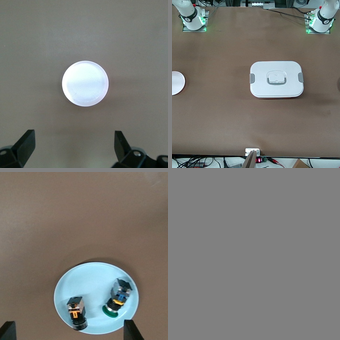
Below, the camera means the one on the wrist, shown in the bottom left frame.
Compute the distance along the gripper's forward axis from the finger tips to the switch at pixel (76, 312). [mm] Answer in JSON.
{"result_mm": 218}
